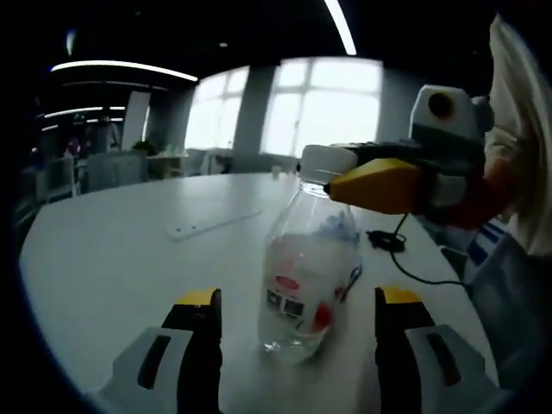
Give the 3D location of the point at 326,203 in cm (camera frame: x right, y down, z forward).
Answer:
(1.7, -0.5, 9.3)

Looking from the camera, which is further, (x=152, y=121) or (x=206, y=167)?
(x=152, y=121)

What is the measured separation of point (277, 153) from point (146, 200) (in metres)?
2.530

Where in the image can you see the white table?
[112, 259]

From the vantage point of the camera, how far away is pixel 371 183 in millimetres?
78

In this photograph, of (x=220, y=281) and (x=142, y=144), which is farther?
(x=142, y=144)

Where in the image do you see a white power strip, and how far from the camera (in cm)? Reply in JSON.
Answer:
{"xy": [211, 224], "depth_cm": 38.4}

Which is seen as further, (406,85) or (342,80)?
(342,80)

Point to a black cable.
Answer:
[392, 246]

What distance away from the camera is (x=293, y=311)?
3.91 inches

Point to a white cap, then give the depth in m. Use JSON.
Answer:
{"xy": [326, 162], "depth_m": 0.085}

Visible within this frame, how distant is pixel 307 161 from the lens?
0.295ft

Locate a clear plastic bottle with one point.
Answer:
[306,276]

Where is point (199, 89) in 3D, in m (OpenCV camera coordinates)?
(-2.249, -2.967, 3.230)

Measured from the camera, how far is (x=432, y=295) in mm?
236

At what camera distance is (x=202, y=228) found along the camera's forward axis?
35.9 centimetres

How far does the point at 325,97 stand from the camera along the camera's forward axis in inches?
89.45

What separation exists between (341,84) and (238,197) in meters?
2.494

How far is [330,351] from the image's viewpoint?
0.474 feet

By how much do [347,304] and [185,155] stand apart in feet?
9.971

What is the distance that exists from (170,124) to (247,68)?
8.756 feet

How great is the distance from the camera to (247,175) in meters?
1.204
